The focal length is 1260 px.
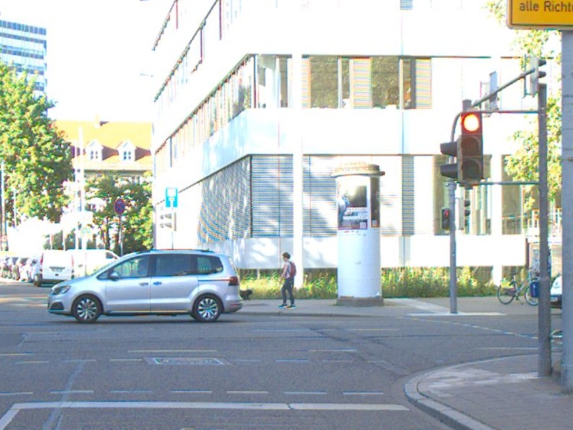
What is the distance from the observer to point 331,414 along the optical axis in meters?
13.0

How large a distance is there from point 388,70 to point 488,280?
14.4 meters

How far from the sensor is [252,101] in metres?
49.9

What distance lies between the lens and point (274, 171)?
49.8 metres

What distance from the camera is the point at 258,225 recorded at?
1951 inches

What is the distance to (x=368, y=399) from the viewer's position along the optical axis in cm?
1446

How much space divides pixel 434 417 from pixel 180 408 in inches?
105

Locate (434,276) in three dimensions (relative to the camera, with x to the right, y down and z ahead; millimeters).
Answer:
(5061, 1994, 43498)

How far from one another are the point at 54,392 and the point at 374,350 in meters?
7.60

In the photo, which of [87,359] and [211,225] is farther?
[211,225]

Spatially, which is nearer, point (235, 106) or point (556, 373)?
point (556, 373)

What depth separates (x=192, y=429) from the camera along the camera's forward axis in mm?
11619

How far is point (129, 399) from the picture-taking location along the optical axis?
13969 mm

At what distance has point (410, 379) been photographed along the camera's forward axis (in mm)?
16790

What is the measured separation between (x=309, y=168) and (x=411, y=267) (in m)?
6.80

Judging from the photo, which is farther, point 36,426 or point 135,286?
point 135,286

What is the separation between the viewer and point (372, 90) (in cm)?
5611

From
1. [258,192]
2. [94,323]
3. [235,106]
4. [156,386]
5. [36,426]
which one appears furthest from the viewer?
[235,106]

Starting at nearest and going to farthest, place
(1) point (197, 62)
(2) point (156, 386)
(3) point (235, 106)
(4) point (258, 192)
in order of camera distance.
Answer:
(2) point (156, 386)
(4) point (258, 192)
(3) point (235, 106)
(1) point (197, 62)

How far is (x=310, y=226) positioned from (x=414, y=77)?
713 cm

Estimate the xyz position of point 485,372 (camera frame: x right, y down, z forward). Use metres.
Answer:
(2.68, 2.02, 17.07)

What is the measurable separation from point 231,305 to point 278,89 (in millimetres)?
20441

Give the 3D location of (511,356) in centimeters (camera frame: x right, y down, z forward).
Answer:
(351, 211, 1981)
